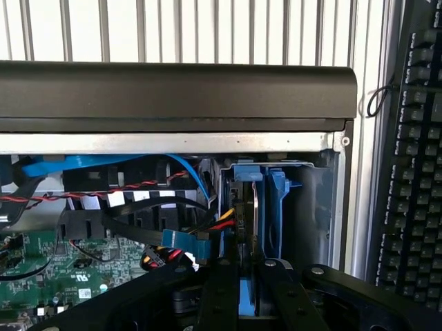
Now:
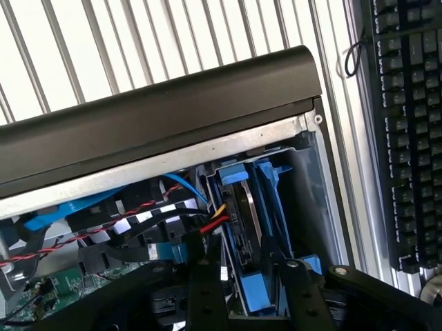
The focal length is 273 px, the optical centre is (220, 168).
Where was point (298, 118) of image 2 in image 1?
[326, 134]
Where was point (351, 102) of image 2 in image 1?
[364, 141]
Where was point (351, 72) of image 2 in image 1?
[372, 112]
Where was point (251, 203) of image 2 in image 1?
[255, 207]
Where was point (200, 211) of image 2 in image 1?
[198, 205]
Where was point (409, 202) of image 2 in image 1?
[396, 252]
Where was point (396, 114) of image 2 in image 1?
[405, 164]
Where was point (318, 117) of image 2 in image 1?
[345, 139]
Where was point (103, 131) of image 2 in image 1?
[135, 93]
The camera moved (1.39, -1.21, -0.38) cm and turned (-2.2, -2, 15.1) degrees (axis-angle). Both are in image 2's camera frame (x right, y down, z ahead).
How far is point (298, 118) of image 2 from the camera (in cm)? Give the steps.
In image 1: (326, 134)
Lens distortion: small
Without the rotation = (326, 134) rotated by (2.2, 2, -15.1) degrees = (324, 95)
Parallax in x = 324 - 298 = 26 px
Pixels from centre = 324 - 220 = 104 px
Depth = (focal length × move right - pixels from centre × move ahead) / parallax = (273 × 1.39 - 104 × (-0.38)) / 26 = (379.47 - (-39.52)) / 26 = 418.99 / 26 = 16.1 cm
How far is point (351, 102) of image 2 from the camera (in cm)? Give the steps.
In image 1: (364, 141)
Lens distortion: small
Without the rotation = (364, 141) rotated by (2.2, 2, -15.1) degrees = (364, 91)
Parallax in x = 364 - 351 = 13 px
Pixels from centre = 364 - 220 = 144 px
Depth = (focal length × move right - pixels from centre × move ahead) / parallax = (273 × 1.39 - 144 × (-0.38)) / 13 = (379.47 - (-54.72)) / 13 = 434.19 / 13 = 33.4 cm
